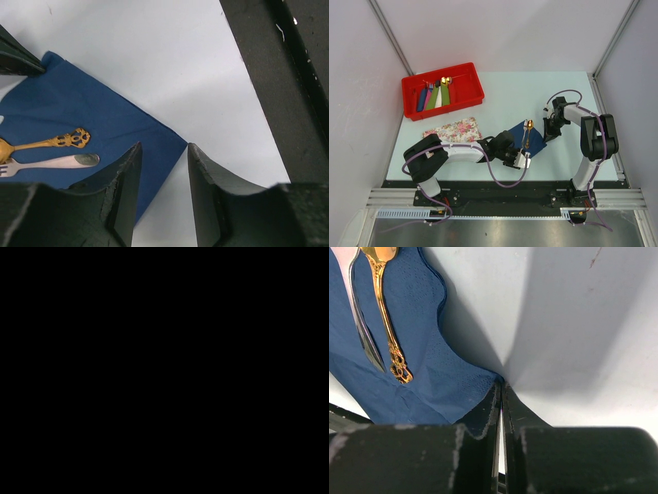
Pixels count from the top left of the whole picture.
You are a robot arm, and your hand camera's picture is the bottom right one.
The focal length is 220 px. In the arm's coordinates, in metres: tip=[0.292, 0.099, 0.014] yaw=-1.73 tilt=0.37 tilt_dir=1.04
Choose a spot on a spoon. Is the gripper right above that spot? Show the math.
Spoon: pixel (380, 291)
Going straight down, the gripper lands at: (503, 381)
Offset right in the picture ≈ -0.069 m
Offset up in the picture ≈ 0.059 m
Picture right, in the arm's axes = (cos(yaw), sin(yaw)) = (cos(-1.73), sin(-1.73)) = (-0.159, -0.987)
Picture up, in the arm's axes = (-sin(yaw), cos(yaw)) = (0.987, -0.159)
Move = offset right × picture right + offset up × picture up = -0.069 × (-0.159, -0.987) + 0.059 × (0.987, -0.159) = (0.069, 0.059) m
Target = tip + move = (0.292, 0.099) + (0.069, 0.059) = (0.361, 0.158) m
Distance to move = √(0.069² + 0.059²) = 0.091 m
Lined up (within 0.02 m)? 0.091 ≥ 0.02, so no
